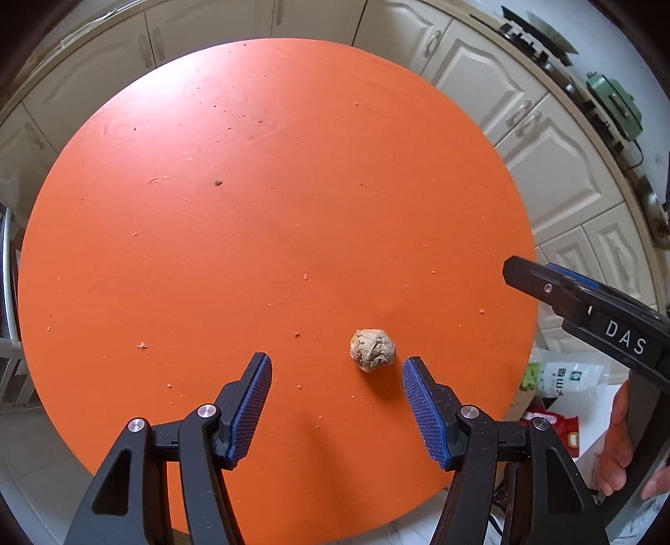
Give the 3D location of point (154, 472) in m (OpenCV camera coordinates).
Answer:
(-0.054, 0.054, 0.051)

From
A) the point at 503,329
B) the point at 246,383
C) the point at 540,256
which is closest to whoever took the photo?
the point at 246,383

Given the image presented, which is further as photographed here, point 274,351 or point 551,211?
point 551,211

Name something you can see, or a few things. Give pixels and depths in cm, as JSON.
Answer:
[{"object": "round orange worktop", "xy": [251, 209], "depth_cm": 20.0}]

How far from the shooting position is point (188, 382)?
15.7cm

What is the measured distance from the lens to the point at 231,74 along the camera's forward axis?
24.0 centimetres

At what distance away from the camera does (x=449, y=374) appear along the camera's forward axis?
0.207 meters

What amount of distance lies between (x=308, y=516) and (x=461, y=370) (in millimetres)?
182

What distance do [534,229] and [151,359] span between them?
42.68 inches

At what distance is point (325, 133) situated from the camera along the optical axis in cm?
23.9

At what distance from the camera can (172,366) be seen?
0.515 feet

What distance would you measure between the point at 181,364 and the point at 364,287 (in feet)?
0.497

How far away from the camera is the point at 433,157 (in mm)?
270

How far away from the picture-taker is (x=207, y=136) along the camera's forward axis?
207 millimetres

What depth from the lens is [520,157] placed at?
0.635 meters

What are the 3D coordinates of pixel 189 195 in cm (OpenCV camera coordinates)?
(-12.5, -8.0, 18.9)

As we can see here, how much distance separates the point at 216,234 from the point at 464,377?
243mm

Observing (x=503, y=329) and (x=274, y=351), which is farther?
(x=503, y=329)
